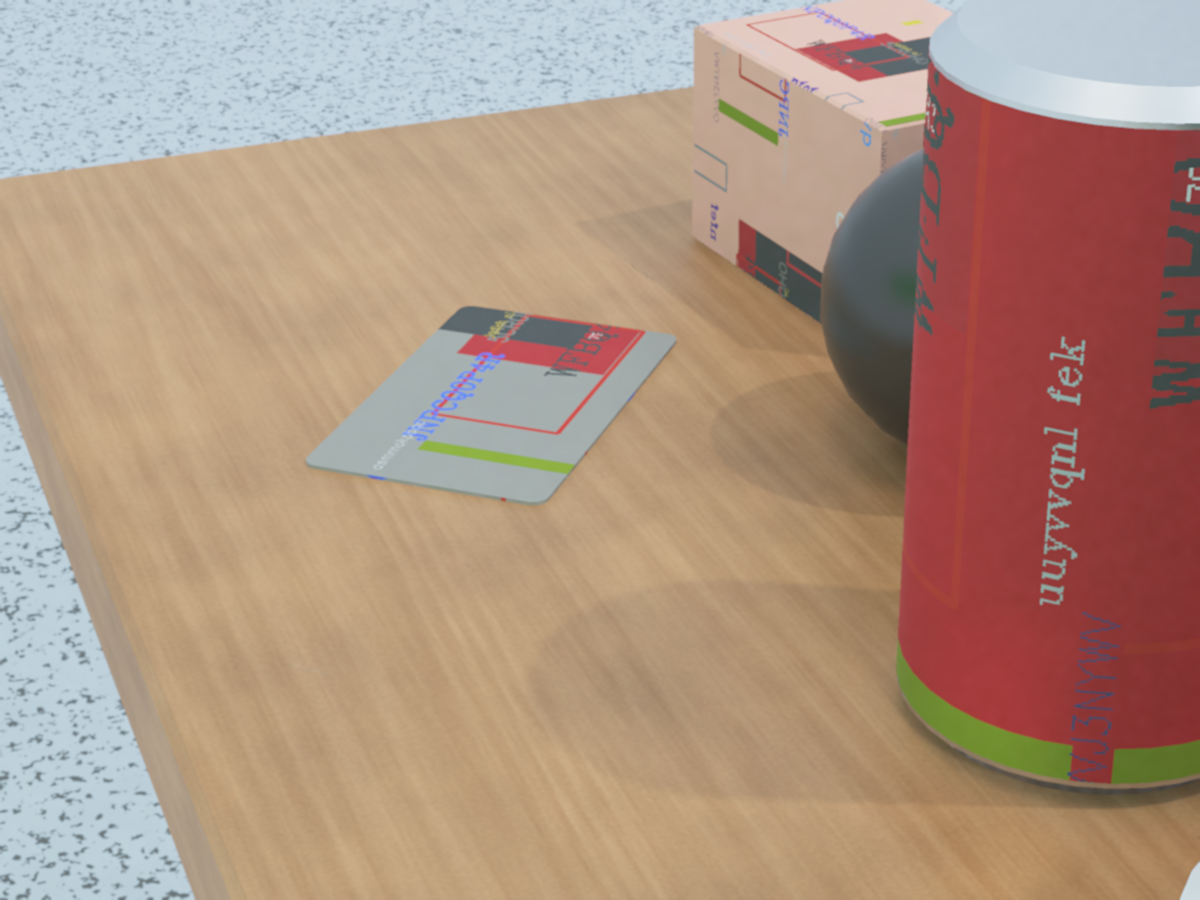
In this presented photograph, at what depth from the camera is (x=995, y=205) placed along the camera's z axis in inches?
14.62

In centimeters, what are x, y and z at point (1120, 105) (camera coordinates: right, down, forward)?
(7.4, -4.9, 35.6)

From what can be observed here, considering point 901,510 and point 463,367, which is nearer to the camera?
point 901,510

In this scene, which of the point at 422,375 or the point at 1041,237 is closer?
the point at 1041,237

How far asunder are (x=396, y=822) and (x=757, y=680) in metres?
0.074

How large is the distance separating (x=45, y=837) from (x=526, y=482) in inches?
56.93

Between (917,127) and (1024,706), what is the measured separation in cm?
17.6

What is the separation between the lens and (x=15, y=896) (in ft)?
5.923

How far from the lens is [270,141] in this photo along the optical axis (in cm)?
320.4

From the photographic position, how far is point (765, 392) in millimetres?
547

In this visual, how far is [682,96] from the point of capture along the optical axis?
722mm

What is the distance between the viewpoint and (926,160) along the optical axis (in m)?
0.389

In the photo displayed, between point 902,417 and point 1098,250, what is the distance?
131 mm

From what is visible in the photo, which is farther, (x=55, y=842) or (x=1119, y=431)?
(x=55, y=842)

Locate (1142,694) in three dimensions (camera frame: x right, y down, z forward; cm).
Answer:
(8.6, 3.9, 39.7)

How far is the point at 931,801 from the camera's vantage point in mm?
410

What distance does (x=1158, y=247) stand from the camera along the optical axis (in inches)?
14.26
